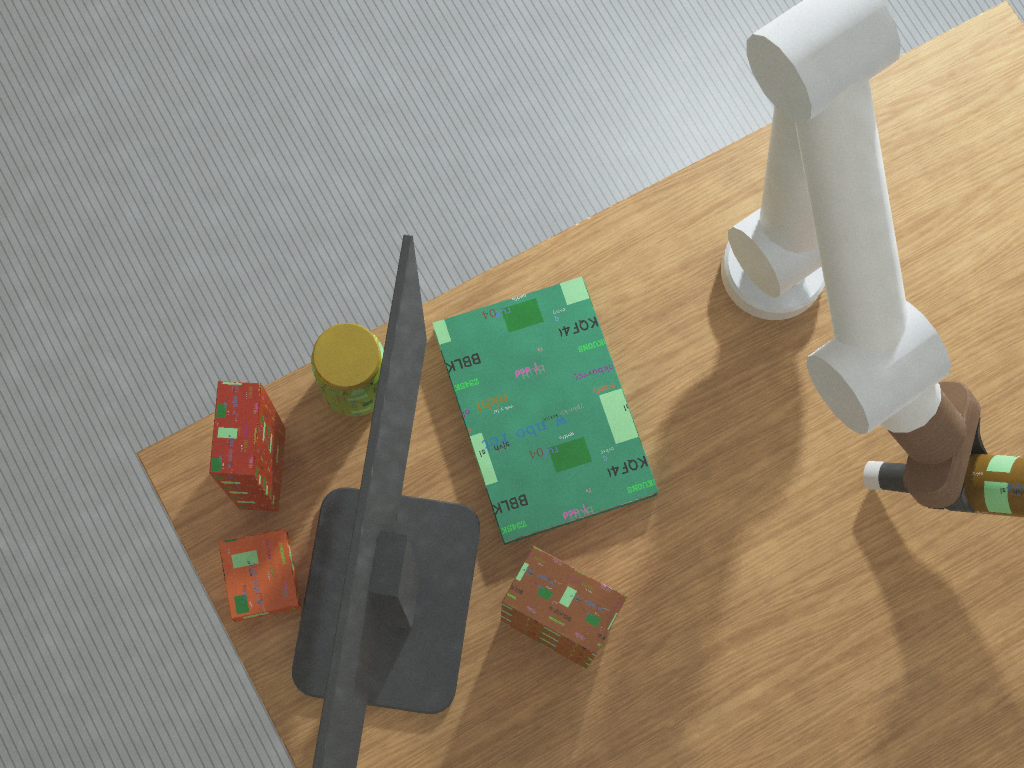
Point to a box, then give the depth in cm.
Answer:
(560, 607), 156.8 cm

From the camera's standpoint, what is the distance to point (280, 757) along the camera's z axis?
2.395 meters

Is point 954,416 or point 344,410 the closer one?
point 954,416

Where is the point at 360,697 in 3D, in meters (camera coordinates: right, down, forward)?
(-0.140, 0.290, 1.531)

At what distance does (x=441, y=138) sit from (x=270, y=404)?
1.074 metres

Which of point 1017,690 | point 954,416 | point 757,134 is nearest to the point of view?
point 954,416

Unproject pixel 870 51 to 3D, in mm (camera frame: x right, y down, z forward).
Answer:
(294, -273, 1361)

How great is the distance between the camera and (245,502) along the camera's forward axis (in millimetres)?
1709

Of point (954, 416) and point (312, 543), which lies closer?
point (954, 416)

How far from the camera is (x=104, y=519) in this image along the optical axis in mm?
2478

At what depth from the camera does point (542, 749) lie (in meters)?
1.694

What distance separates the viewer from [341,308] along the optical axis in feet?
8.413

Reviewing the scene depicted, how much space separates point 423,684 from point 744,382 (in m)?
0.471

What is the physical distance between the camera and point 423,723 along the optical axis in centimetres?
169.9

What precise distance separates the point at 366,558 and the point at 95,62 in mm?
1528

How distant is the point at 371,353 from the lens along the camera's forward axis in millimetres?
1676

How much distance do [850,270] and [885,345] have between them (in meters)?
0.078

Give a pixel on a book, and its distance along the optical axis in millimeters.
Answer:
(544, 410), 1760 millimeters

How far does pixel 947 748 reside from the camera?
5.576 feet
